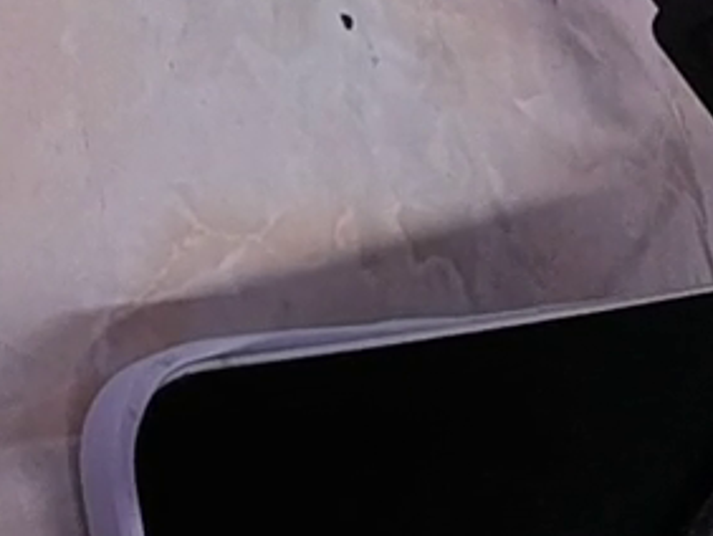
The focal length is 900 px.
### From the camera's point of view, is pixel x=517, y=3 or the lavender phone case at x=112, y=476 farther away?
Pixel x=517, y=3.

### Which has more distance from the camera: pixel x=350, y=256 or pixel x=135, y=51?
Pixel x=350, y=256.

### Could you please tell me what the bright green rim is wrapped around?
The rim is pale lavender, not green.

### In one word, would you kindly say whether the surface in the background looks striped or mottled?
Mottled

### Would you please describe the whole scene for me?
A large, flat black object with a rounded corner and a pale purplish rim fills the lower right of this close-up view. It casts a soft shadow on a pale, blotchy surface with crease-like or vein-like lines. A small dark speck is visible near the top, and there is a dark area at the upper right edge.

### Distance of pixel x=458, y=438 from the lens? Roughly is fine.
About 12 cm.

